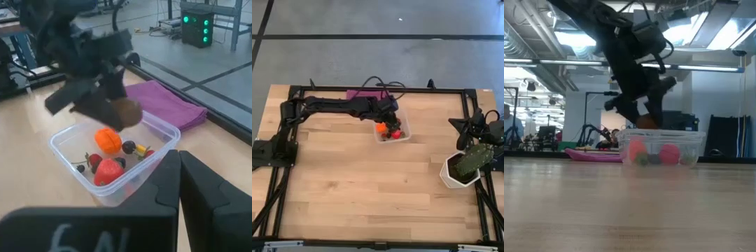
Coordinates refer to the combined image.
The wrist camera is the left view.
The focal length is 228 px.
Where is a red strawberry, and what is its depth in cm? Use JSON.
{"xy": [110, 172], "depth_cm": 34.5}
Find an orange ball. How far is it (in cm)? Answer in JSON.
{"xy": [108, 139], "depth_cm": 40.8}
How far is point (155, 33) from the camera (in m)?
4.217
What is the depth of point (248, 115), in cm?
200.3
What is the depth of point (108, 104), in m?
0.324
